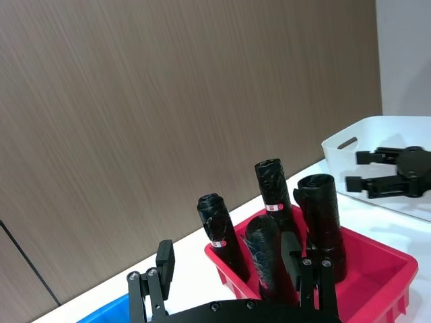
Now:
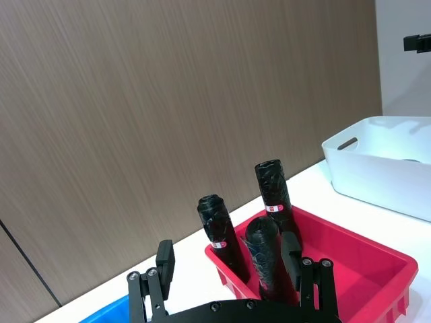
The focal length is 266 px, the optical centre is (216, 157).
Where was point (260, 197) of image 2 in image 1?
[260, 196]
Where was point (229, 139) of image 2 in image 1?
[229, 138]
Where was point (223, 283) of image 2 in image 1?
[223, 282]
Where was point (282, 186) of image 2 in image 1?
[282, 185]
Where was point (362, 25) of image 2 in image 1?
[362, 24]
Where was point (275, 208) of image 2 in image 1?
[275, 207]
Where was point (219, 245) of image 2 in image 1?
[219, 245]
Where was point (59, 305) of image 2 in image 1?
[58, 304]
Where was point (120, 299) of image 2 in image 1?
[120, 298]
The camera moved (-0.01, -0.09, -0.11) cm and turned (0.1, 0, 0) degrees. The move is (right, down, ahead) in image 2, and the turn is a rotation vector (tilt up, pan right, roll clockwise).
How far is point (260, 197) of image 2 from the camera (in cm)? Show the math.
In image 1: (260, 196)
Lens distortion: small
With the camera's turn undone = (260, 196) rotated by (-0.1, 0, 0) degrees = (260, 196)
Shift in y = 196 − 197 = -1 px, too small to triangulate
Depth ≈ 68.9 cm
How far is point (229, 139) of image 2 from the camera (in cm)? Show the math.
In image 1: (229, 138)
Lens distortion: small
With the camera's turn undone = (229, 138) rotated by (-0.1, 0, 0) degrees = (229, 138)
Shift in y = 138 − 139 = -1 px, too small to triangulate
Depth ≈ 62.3 cm
